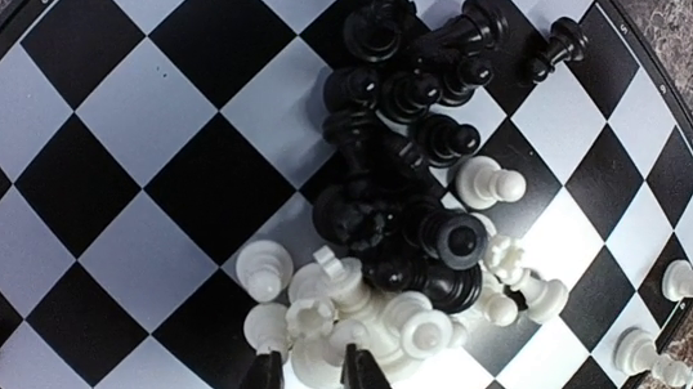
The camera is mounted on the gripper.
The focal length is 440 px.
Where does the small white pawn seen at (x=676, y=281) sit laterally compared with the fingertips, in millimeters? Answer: Right by 151 mm
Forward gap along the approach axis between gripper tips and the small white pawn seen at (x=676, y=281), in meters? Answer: 0.032 m
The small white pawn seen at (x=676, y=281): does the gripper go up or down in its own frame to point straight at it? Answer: Down
